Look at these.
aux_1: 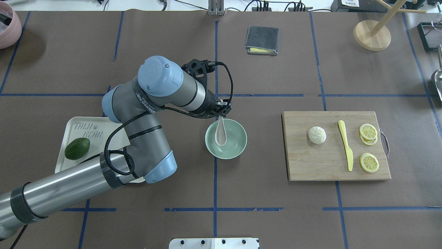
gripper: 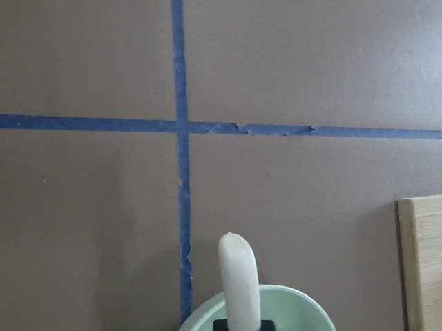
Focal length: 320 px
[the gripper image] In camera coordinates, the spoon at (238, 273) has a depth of 15.8cm.
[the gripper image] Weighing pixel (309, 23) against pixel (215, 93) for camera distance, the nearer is pixel (215, 93).
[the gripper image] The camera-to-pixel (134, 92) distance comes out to 24.8cm.
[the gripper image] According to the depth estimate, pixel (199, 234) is 25.8cm from the camera.
